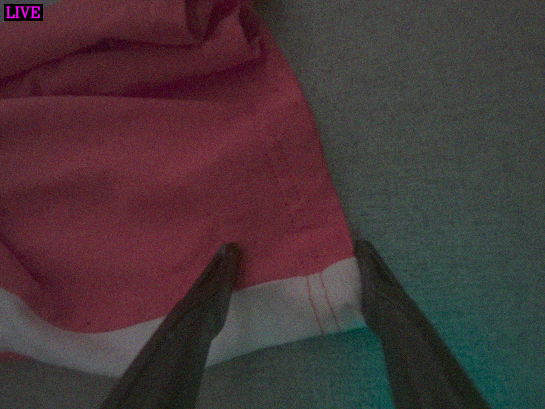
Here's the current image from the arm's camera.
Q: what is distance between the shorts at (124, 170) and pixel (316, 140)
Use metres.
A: ~0.078 m
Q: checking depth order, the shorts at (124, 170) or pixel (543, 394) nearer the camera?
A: pixel (543, 394)
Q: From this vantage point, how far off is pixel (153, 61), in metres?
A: ~0.122 m
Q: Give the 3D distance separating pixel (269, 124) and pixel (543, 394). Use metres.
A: ~0.124 m
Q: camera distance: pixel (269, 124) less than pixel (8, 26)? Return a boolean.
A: true
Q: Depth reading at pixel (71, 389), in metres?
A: ~0.121 m
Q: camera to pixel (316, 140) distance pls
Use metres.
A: ~0.106 m
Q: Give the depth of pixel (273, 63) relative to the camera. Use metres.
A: ~0.123 m
